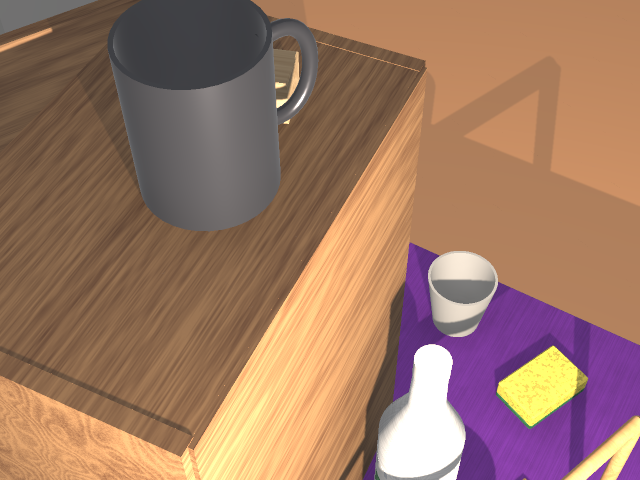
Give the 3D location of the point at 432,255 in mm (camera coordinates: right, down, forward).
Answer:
(143, 20, 1172)

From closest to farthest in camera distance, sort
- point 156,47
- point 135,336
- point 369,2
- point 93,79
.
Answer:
1. point 135,336
2. point 156,47
3. point 93,79
4. point 369,2

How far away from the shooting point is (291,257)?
0.532 metres

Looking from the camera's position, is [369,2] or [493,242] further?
[369,2]

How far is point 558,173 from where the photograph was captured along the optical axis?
2.096 meters

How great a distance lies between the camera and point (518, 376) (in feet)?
3.364

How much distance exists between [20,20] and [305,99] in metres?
1.656

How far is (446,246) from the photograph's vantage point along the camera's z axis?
1961mm

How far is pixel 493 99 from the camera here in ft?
7.413

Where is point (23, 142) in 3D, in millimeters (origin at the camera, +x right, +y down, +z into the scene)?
(-192, -63, 595)

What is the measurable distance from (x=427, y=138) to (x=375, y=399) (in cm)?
136.1

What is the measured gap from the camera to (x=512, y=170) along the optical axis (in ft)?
6.902

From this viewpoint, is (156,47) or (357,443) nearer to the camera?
(156,47)

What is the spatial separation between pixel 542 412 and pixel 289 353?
1.728 ft

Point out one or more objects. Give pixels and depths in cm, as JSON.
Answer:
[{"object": "mug", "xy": [209, 127], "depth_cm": 48.3}, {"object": "sponge", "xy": [541, 386], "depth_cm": 101.7}]

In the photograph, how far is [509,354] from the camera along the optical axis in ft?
3.528

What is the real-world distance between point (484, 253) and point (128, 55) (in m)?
1.508

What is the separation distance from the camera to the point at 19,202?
56.1 centimetres
